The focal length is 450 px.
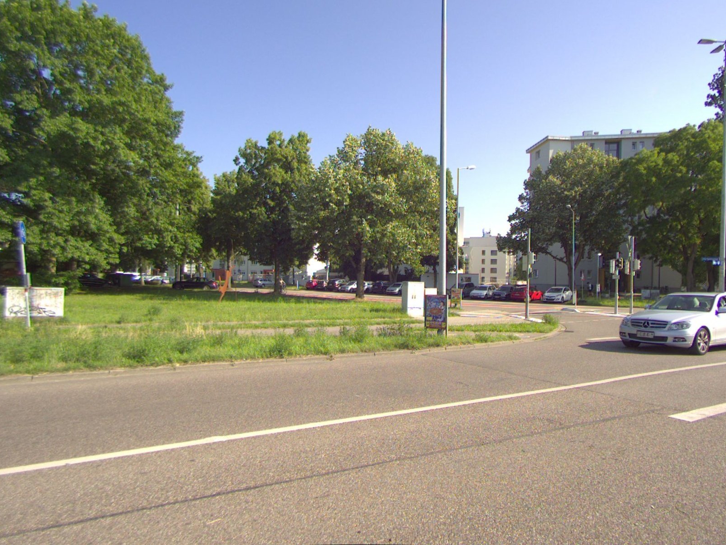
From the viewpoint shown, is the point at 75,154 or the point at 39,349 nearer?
the point at 39,349

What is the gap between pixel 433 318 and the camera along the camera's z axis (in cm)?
1209

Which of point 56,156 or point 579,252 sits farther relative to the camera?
point 579,252

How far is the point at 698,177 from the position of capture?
131 ft

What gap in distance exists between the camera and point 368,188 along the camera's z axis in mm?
27156

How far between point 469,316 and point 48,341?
16052 mm

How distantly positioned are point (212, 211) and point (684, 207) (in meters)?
47.5

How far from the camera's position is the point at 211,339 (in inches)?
383

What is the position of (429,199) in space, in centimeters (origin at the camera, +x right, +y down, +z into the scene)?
(473, -505, 3213)

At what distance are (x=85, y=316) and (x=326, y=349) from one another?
34.1ft

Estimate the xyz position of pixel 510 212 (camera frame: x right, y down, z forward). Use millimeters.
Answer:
(19127, -7436, 57839)

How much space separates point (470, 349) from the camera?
998cm

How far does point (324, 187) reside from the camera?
1055 inches

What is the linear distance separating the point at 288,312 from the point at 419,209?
1593 centimetres

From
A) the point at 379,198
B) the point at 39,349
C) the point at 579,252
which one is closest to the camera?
the point at 39,349

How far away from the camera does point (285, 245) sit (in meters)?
41.4

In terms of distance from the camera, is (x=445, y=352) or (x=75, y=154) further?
(x=75, y=154)

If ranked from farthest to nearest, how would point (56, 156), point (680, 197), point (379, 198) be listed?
point (680, 197), point (56, 156), point (379, 198)

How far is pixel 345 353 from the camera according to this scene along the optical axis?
370 inches

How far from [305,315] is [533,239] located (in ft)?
166

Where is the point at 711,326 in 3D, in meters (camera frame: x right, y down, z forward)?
(8.46, 1.25, 10.80)

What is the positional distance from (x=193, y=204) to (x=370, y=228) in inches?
1225

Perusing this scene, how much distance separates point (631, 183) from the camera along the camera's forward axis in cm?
4405
